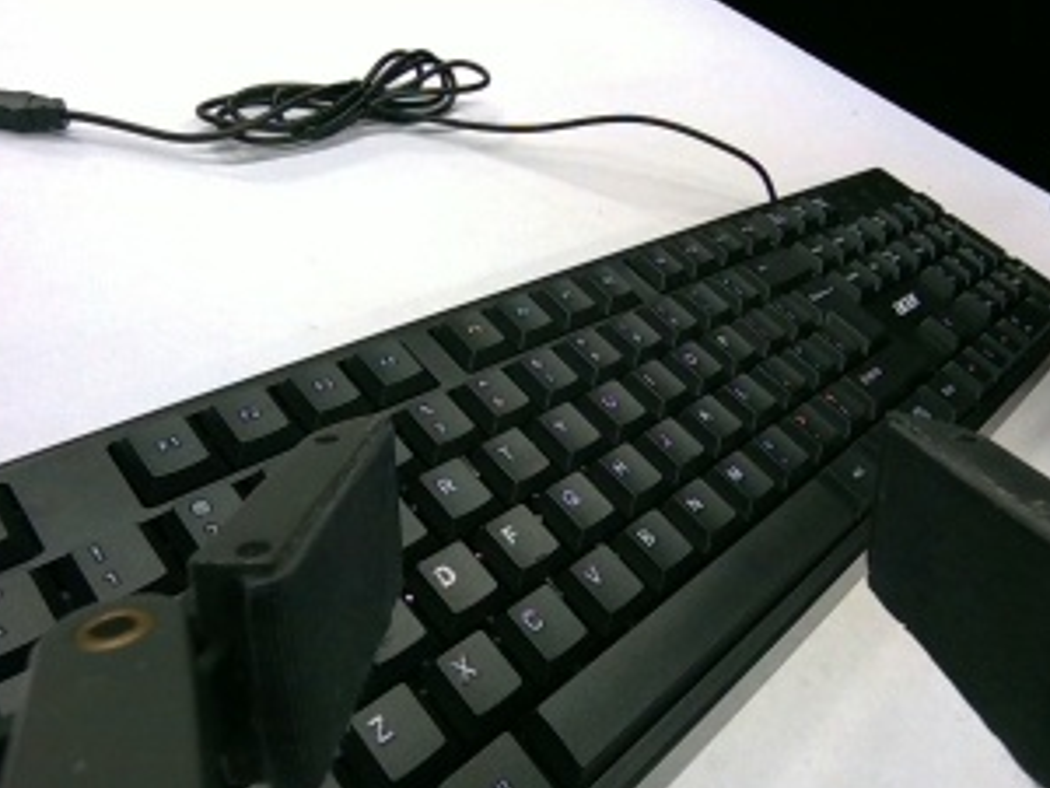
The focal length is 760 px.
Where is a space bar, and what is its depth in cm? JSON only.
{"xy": [607, 705], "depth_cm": 15.4}
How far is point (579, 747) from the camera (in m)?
0.147
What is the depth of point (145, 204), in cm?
25.1
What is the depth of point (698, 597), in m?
0.179
